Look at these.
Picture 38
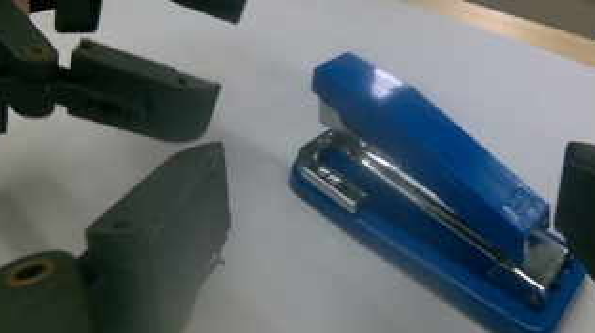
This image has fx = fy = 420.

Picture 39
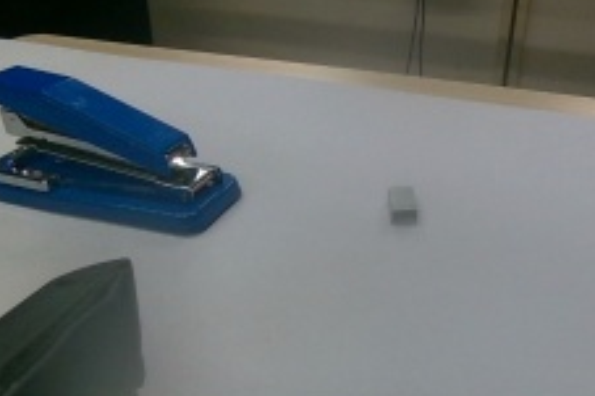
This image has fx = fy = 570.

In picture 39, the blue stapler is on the left.
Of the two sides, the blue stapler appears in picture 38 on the right.
